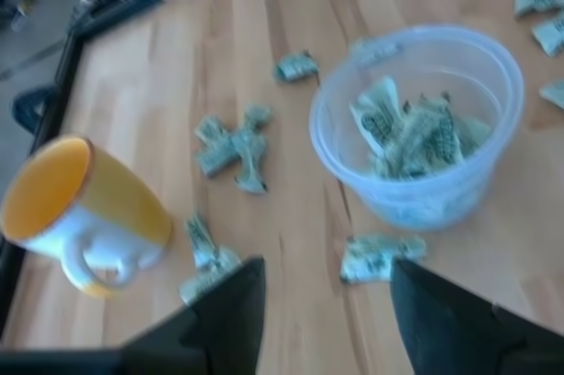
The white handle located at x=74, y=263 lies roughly 206 mm from the fingertips.
